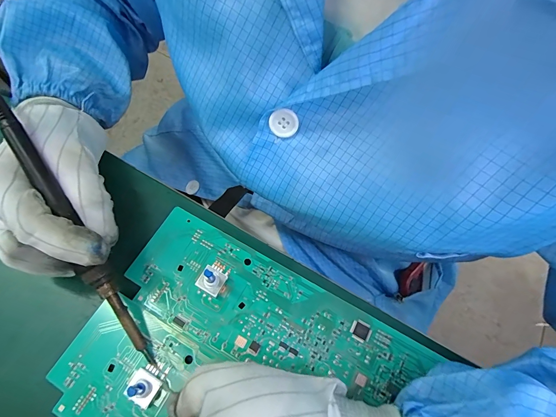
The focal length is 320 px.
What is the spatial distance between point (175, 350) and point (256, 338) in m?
0.059

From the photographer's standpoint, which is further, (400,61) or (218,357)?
(218,357)

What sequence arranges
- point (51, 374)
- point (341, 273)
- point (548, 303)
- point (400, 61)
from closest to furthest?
1. point (400, 61)
2. point (51, 374)
3. point (548, 303)
4. point (341, 273)

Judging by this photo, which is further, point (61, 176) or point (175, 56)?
point (175, 56)

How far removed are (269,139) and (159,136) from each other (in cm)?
30.3

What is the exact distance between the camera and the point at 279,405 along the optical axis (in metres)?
0.151

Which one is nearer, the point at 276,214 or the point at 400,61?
the point at 400,61

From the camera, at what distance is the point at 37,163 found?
0.187m

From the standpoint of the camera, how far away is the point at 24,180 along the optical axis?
18.5 cm

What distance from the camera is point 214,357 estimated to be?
8.63 inches

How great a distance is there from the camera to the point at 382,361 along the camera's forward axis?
232 mm

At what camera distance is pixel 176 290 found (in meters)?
0.235

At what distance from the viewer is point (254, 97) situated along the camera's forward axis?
213 mm

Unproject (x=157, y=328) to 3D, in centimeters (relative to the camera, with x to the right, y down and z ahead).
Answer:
(-8.8, 8.7, 22.2)

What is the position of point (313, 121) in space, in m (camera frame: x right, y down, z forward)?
(0.022, -0.057, 0.209)

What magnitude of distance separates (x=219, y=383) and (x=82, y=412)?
108mm

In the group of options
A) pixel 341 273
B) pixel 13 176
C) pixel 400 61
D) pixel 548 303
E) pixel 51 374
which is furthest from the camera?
pixel 341 273

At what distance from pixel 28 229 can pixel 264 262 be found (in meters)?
0.159

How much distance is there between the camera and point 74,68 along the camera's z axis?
240 millimetres

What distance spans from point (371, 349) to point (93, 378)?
19.5cm

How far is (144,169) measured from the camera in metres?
0.446

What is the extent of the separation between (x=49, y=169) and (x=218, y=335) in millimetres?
160

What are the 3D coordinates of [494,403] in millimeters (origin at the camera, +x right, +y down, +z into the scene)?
(91, 82, 143)
